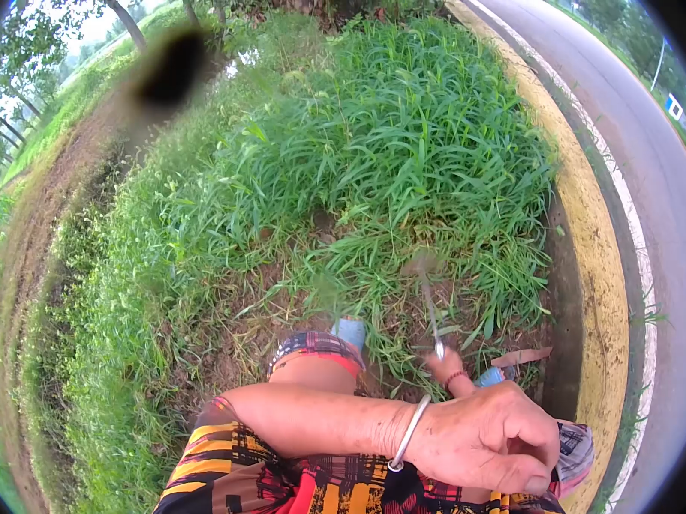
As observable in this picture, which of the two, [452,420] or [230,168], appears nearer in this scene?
[452,420]

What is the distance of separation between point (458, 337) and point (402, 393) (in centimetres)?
21.9

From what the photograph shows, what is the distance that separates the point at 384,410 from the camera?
0.171 m

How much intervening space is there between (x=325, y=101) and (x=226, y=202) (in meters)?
0.464

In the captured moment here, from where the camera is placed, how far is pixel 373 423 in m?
0.163

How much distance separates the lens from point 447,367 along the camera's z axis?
19.52 inches

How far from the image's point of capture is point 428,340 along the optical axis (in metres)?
0.682

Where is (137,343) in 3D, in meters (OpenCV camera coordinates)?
(-0.921, 0.395, 0.876)

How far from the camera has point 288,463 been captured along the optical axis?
0.206 meters

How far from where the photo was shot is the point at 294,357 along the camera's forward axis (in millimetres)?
287

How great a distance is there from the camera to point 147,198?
1.372 m

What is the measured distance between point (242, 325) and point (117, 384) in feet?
2.284

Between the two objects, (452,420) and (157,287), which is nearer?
(452,420)

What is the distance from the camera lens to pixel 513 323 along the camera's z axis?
24.92 inches

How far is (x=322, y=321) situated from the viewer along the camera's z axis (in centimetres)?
74.8

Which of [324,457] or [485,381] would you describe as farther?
[485,381]

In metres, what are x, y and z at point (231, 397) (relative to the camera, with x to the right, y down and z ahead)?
(-0.112, 0.146, 0.227)

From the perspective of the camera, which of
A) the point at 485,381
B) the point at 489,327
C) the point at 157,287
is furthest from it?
the point at 157,287

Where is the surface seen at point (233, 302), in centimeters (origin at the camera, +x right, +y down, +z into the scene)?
(-37.9, 16.0, 85.8)

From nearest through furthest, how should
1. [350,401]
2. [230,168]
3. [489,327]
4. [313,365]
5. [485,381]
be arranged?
[350,401] → [313,365] → [485,381] → [489,327] → [230,168]

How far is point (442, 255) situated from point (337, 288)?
30.5cm

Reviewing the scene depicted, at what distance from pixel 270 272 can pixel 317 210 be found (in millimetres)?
273

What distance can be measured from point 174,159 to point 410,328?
1733 millimetres
